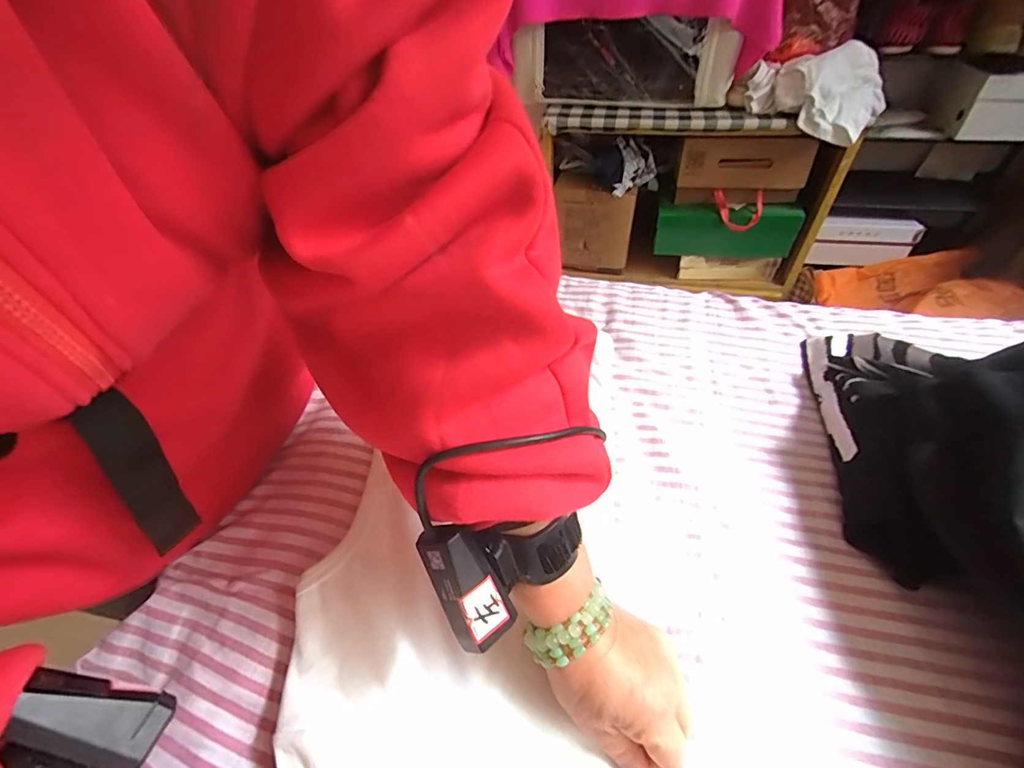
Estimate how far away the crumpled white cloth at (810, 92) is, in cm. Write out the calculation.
Edges: (744, 94), (884, 94)
Physical size ≈ 30.5 cm
Size in pixels = 884 − 744 = 140 px
Focal length ≈ 450 px
Depth = focal length × physical size / size in pixels = 450 × 30.5 / 140 = 98.0 cm
